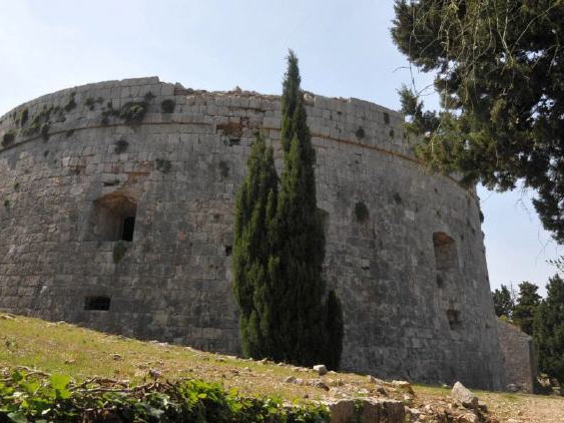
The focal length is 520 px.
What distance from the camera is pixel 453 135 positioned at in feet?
22.2

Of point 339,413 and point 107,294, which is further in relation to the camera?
point 107,294

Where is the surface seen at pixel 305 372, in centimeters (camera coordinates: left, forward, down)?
(-30, 656, 202)

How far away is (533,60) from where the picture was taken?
5.78 meters

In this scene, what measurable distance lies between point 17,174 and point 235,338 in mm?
6827

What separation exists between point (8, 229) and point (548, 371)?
68.5 ft

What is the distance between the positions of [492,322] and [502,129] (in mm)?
10055

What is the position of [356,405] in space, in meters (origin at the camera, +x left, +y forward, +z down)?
(-0.64, 4.48, 1.66)

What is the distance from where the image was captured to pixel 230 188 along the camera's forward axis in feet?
36.3

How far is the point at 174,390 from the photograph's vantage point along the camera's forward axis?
3258 mm

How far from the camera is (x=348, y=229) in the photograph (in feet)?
37.2

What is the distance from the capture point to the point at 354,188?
11845 millimetres

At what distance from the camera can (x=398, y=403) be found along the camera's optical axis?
4.98m

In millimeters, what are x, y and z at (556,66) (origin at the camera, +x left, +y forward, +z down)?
(-2940, 5633, -1556)

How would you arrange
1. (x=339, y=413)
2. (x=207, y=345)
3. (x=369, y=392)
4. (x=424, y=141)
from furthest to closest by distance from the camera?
(x=207, y=345), (x=424, y=141), (x=369, y=392), (x=339, y=413)

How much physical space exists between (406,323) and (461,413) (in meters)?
5.37

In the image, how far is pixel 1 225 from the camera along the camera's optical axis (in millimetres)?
11807

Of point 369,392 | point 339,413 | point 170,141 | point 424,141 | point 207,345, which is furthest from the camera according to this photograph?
point 170,141

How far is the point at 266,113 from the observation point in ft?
38.3

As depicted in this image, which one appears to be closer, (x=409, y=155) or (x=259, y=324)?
(x=259, y=324)

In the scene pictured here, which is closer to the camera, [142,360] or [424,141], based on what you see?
[142,360]

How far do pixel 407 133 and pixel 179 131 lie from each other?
568cm

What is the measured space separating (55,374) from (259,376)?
123 inches
